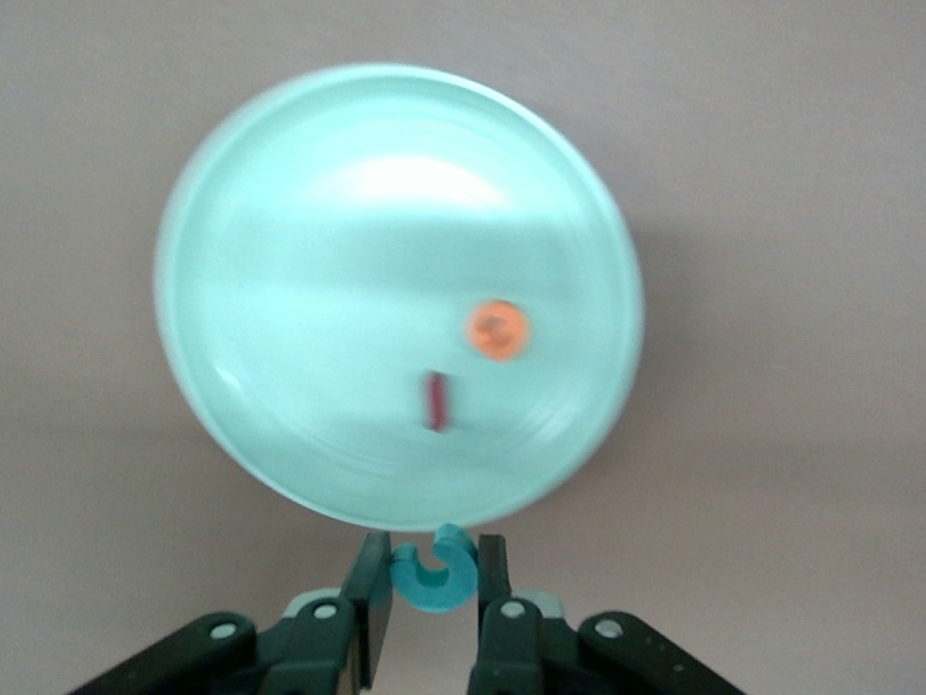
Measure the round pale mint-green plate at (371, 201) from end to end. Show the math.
True size ≈ 19.9 cm
Endpoints: (156, 297), (641, 297)
Apparent size = 641 - 156 = 485 px
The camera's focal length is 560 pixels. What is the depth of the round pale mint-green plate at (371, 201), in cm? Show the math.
Distance from the camera = focal length · true size / apparent size = 560 · 19.9 / 485 = 23.0 cm
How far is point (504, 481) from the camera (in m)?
0.262
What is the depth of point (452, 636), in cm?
31.8
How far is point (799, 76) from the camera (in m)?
0.222
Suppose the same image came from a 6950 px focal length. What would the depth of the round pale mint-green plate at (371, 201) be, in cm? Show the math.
Distance from the camera = focal length · true size / apparent size = 6950 · 19.9 / 485 = 285.2 cm
